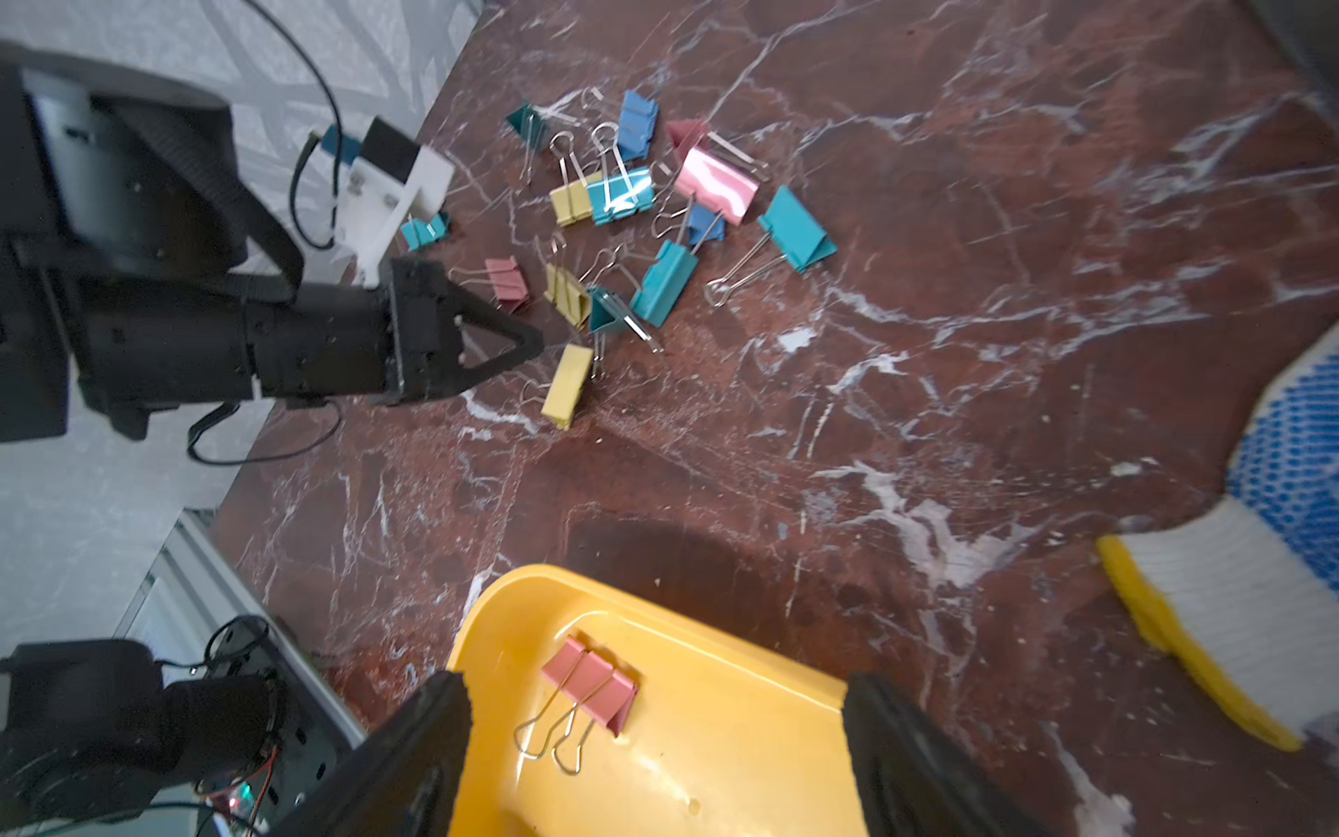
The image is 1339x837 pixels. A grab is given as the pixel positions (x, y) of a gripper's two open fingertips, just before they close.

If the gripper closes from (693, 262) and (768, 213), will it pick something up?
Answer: No

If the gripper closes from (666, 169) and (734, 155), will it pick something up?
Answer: Yes

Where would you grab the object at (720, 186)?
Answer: [[674, 208], [766, 171]]

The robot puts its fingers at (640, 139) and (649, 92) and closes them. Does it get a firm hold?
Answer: No

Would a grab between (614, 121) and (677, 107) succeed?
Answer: Yes

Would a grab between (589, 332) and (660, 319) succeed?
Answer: Yes

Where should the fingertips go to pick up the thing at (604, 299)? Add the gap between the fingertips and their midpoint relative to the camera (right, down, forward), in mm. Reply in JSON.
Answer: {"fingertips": [[596, 358], [646, 304]], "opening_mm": 47, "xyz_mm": [-22, -56, 316]}

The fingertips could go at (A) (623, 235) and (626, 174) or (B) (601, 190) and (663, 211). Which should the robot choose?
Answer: A

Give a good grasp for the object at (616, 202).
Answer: [[623, 241], [637, 163]]

